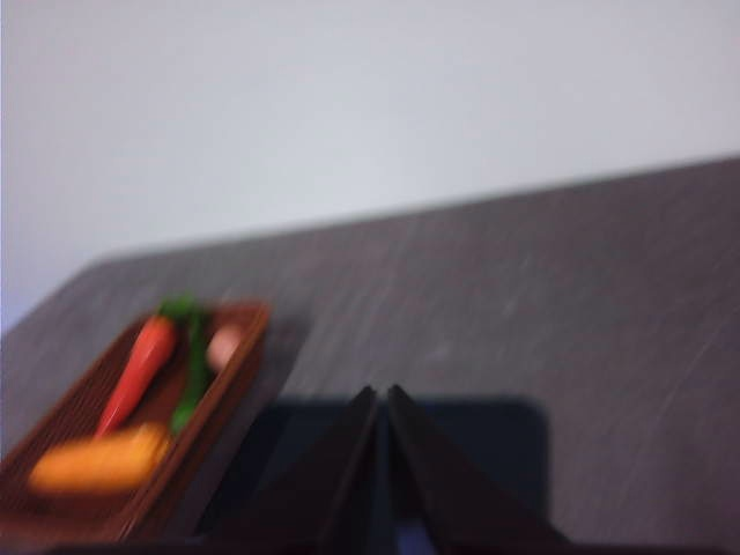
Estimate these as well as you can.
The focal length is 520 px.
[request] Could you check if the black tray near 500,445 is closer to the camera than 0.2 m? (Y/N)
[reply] N
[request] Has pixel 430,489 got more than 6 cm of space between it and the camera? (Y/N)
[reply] Y
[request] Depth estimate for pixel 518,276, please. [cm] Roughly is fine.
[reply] 59 cm
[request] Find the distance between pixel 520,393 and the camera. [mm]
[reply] 445 mm
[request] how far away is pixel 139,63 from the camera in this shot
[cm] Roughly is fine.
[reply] 79 cm
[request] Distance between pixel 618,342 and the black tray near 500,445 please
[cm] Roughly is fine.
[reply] 15 cm
